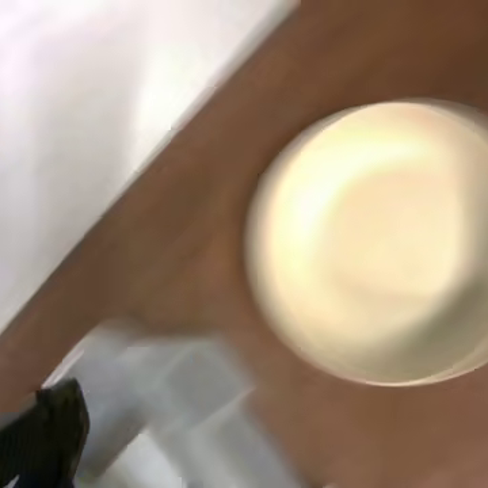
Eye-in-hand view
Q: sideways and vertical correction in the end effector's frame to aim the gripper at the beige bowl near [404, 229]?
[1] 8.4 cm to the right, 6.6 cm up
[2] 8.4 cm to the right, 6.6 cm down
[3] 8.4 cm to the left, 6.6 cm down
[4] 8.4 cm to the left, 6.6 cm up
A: [2]
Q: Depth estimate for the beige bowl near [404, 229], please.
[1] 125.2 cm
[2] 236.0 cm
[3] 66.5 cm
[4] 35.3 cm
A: [4]
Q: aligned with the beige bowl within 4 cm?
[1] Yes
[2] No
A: [2]
